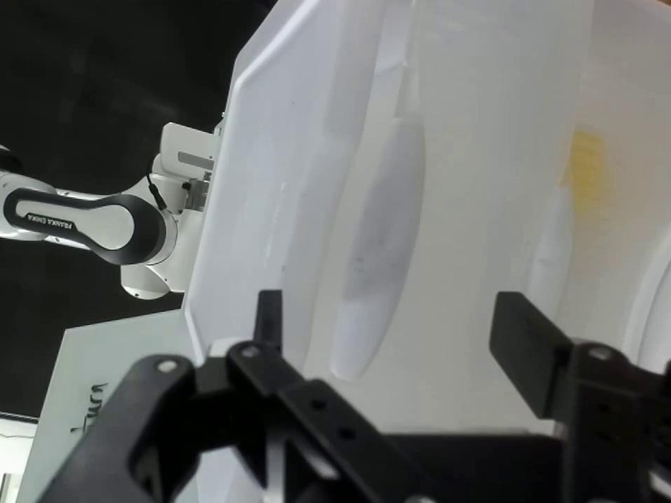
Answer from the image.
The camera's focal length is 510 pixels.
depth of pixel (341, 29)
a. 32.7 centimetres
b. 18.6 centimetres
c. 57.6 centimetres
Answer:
b
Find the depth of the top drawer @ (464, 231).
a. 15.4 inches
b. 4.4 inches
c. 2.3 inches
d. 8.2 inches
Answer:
d
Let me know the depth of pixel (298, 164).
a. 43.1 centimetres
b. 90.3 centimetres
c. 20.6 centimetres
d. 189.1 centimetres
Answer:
c
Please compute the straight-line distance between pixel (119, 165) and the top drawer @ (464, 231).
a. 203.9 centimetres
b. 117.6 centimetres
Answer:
a
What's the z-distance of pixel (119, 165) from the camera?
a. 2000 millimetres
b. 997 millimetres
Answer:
a
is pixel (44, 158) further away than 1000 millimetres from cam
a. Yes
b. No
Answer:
a
